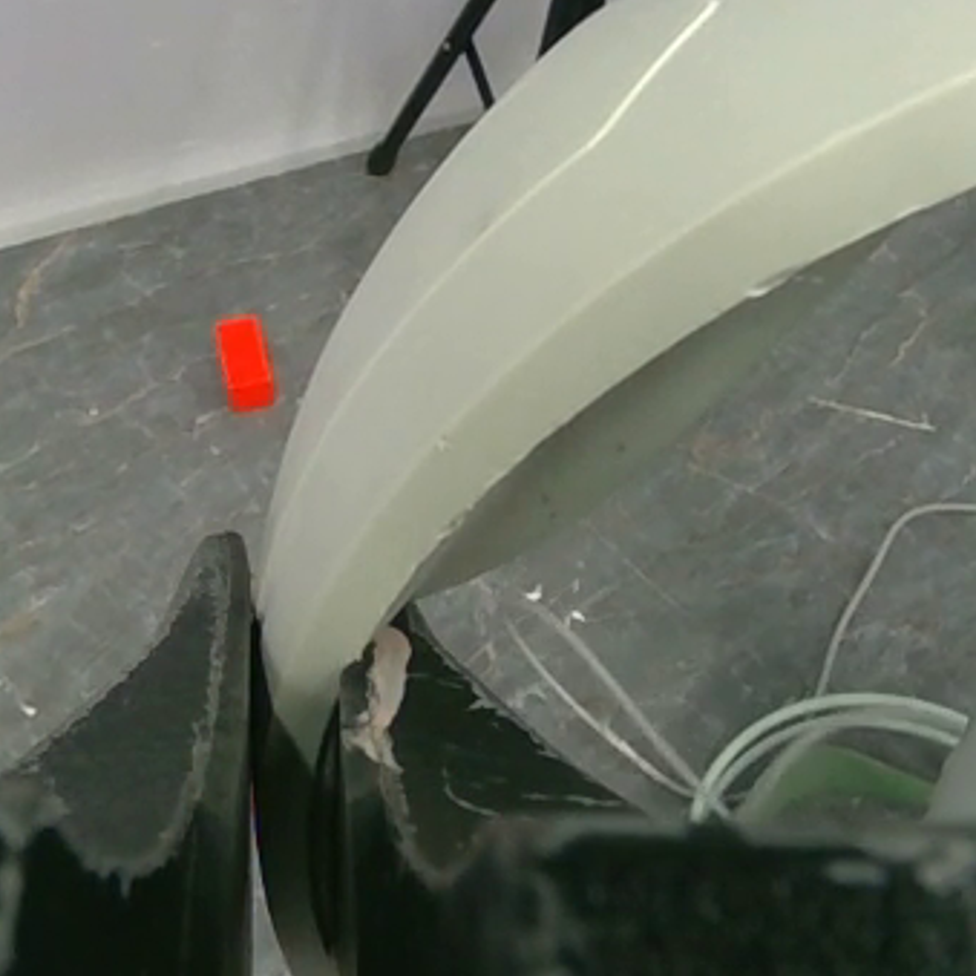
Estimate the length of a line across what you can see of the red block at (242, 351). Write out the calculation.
True size: about 5.7 cm
Edges: (235, 317), (255, 410)
Size in pixels = sqrt((255 - 235)^2 + (410 - 317)^2) = 95 px
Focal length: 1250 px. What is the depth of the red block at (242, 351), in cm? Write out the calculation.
Depth = focal length * true size / size in pixels = 1250 * 5.7 / 95 = 75.0 cm
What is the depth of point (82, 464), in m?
0.718
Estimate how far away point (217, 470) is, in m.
0.712
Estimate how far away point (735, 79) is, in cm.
8.5
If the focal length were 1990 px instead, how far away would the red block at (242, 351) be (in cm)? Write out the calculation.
Depth = focal length * true size / size in pixels = 1990 * 5.7 / 95 = 119.4 cm
